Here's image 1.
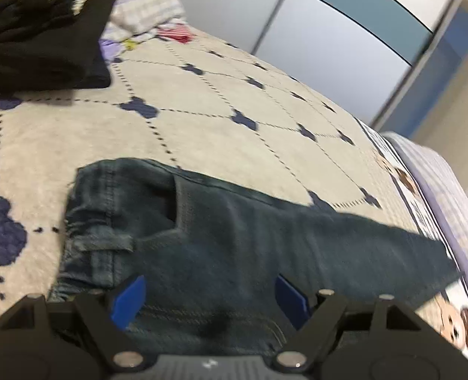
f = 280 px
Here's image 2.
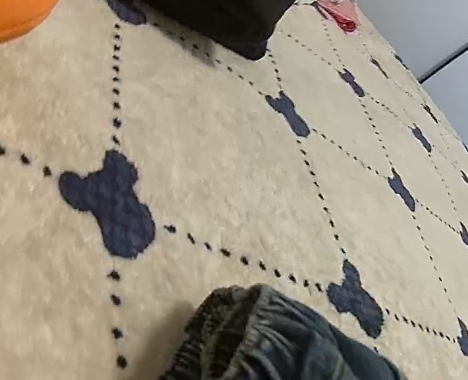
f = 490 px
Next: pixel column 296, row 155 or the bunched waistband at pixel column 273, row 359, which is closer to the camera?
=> the bunched waistband at pixel column 273, row 359
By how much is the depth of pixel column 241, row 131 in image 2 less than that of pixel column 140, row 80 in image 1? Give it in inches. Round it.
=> 3 in
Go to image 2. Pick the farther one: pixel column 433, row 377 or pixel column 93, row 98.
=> pixel column 433, row 377
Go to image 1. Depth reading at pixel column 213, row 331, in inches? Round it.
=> roughly 7 in
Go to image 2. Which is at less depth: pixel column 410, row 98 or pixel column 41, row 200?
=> pixel column 41, row 200
